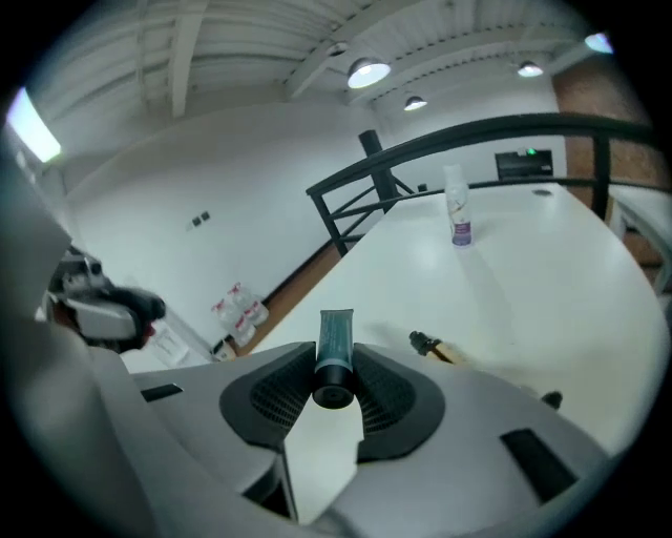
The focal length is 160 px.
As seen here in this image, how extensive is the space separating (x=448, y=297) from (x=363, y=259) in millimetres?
213

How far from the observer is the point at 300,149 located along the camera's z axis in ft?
7.730

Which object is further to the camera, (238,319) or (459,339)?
(238,319)

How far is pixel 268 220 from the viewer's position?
2141 mm

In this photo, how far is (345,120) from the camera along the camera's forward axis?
2.982m

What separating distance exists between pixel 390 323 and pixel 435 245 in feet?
0.639

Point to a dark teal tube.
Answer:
(333, 356)

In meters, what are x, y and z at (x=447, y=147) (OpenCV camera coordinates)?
(0.418, -0.418, 0.421)

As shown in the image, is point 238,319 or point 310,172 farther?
point 310,172

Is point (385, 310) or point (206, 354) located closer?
point (385, 310)

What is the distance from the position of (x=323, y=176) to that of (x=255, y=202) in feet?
4.547

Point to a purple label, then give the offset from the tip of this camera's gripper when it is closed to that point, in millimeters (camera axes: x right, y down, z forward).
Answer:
[462, 231], offset (228, -106, 115)

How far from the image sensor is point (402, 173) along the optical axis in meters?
4.661

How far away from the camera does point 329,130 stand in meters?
2.696

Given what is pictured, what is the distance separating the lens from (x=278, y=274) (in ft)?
7.492

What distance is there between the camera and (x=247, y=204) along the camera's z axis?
1.927 metres

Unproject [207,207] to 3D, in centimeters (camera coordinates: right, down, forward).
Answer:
(-154.4, -68.4, 159.9)

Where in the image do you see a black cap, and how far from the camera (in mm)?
(435,348), 121 mm

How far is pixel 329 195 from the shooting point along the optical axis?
2.610 meters

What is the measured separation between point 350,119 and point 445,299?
181.07 inches
